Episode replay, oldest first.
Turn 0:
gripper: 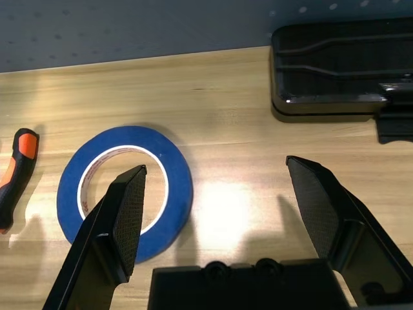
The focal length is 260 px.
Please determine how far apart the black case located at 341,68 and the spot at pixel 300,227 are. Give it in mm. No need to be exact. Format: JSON {"estimate_mm": 121}
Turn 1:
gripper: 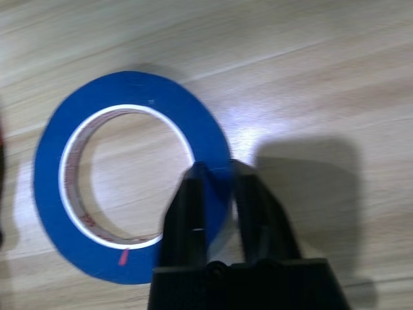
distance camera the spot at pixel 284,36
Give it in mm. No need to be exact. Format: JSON {"estimate_mm": 145}
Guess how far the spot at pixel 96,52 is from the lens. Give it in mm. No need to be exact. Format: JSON {"estimate_mm": 168}
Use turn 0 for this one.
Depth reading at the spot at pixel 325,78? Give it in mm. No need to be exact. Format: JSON {"estimate_mm": 185}
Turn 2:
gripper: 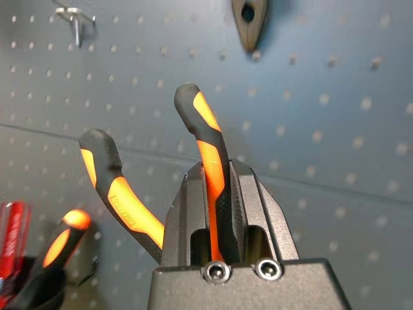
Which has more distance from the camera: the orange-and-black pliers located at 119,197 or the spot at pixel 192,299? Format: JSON {"estimate": "orange-and-black pliers located at 119,197"}
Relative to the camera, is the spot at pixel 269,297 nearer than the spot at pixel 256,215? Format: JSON {"estimate": true}
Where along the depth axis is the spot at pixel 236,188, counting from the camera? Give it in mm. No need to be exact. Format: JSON {"estimate_mm": 107}
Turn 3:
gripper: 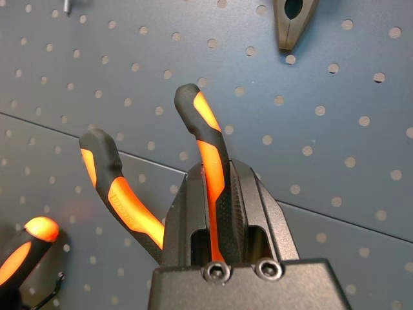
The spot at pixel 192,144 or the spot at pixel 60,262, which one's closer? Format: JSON {"estimate": "spot at pixel 192,144"}
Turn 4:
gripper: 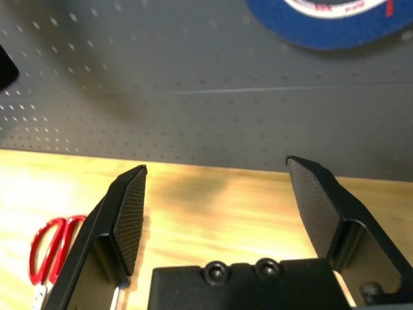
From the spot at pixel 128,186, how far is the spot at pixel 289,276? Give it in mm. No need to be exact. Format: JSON {"estimate_mm": 67}
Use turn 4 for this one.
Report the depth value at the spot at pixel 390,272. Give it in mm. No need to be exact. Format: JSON {"estimate_mm": 68}
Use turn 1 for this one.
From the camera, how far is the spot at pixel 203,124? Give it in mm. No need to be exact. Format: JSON {"estimate_mm": 139}
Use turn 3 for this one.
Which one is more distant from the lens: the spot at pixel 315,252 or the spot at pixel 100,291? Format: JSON {"estimate": "spot at pixel 100,291"}
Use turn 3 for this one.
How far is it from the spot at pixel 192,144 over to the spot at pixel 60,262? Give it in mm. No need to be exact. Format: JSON {"estimate_mm": 152}
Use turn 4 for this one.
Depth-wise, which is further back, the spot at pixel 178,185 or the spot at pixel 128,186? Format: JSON {"estimate": "spot at pixel 178,185"}
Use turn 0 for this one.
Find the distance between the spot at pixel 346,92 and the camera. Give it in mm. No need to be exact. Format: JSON {"estimate_mm": 180}
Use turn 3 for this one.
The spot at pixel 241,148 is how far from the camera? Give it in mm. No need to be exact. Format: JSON {"estimate_mm": 176}
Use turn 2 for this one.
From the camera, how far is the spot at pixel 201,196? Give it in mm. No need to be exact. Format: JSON {"estimate_mm": 101}
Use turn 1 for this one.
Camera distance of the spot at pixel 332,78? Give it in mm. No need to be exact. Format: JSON {"estimate_mm": 142}
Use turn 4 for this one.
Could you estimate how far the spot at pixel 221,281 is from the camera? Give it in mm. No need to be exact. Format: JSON {"estimate_mm": 64}
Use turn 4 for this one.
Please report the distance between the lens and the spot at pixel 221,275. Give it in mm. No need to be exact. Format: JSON {"estimate_mm": 66}
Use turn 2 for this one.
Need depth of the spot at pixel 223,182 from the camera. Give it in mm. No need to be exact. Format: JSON {"estimate_mm": 122}
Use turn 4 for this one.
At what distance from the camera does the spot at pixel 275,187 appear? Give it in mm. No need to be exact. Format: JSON {"estimate_mm": 305}
